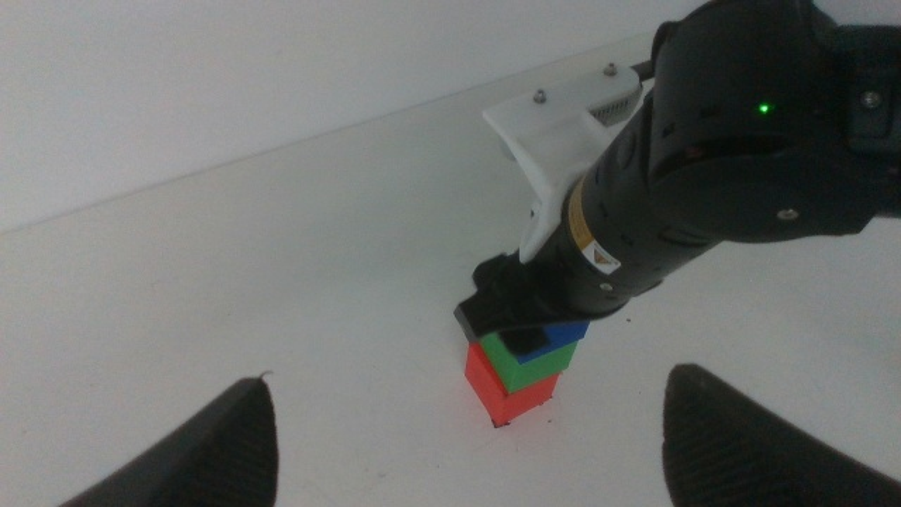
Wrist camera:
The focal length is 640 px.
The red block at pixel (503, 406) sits 465 mm from the camera.
